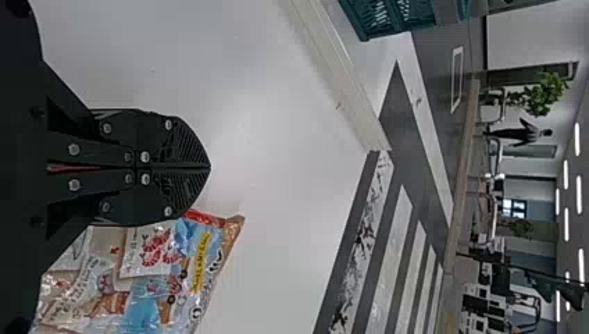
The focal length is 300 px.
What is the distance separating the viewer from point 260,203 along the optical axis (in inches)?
13.31

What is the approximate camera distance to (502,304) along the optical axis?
7.741 m

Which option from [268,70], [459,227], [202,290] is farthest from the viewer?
[459,227]

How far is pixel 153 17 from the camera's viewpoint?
23.1cm

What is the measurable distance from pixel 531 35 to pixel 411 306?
8.346m

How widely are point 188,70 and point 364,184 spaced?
7.365 ft

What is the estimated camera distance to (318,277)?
0.450 metres

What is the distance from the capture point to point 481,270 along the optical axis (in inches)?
298.76

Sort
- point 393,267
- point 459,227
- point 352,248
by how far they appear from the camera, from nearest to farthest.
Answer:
point 352,248 → point 393,267 → point 459,227

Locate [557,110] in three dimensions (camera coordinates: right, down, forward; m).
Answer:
(8.301, -1.767, 9.604)

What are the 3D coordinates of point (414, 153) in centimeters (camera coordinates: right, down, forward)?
(135.4, -14.0, 353.4)

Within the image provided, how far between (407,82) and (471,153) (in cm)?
443.9

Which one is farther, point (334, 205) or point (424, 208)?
point (424, 208)

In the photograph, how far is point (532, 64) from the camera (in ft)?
28.630

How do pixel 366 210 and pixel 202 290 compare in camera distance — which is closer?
pixel 202 290

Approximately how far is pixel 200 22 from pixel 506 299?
10056mm

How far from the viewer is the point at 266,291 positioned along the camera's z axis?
0.352 metres

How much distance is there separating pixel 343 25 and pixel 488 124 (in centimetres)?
820.9

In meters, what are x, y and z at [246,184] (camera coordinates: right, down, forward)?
(-0.056, 0.020, 0.321)

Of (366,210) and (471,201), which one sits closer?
(366,210)

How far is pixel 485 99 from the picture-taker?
7.762 metres

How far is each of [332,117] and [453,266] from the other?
6.324m

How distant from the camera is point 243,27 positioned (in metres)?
0.306
